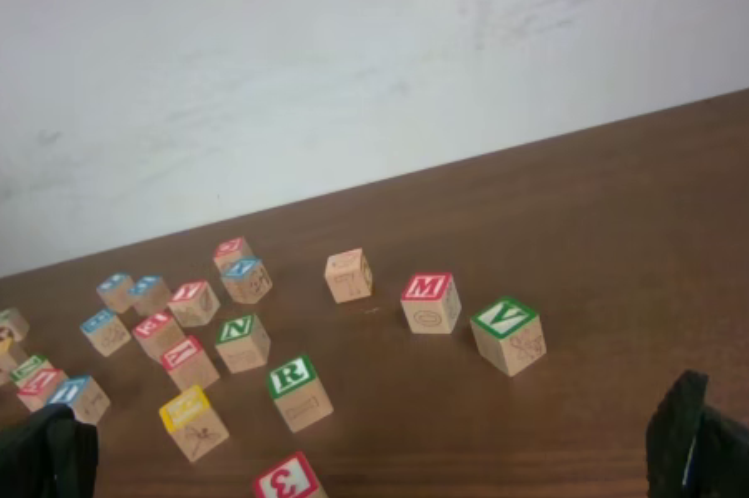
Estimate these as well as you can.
> To put the block located at (509, 336) at the image centre by sliding the object itself, should it move left or right?
left
> Would pushing the cube located at (427, 299) toward the gripper mean moving it rightward in the camera's view?
no
> Viewing the camera frame correctly, on which side of the gripper is the cube located at (427, 299), left or right?
right
